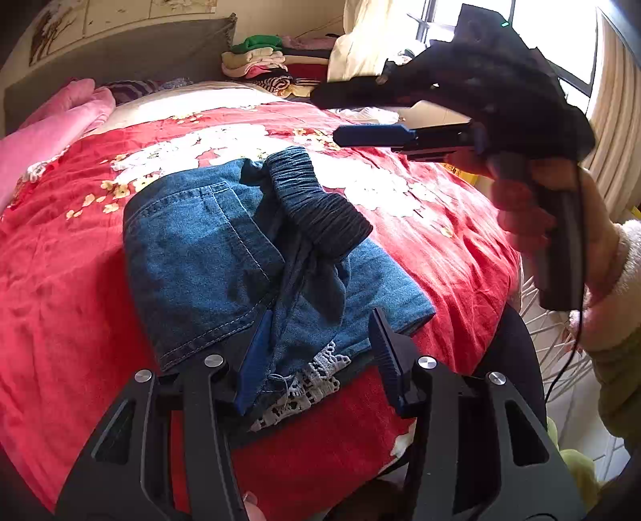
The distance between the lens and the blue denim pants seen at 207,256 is 0.125 m.
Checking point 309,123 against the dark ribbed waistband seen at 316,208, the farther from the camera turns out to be point 309,123.
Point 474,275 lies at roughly 0.237 m from the camera.
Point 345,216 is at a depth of 0.141 m.
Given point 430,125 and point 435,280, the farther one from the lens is point 430,125.
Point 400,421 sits 0.143 m from the camera.
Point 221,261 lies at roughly 0.125 m from the camera.
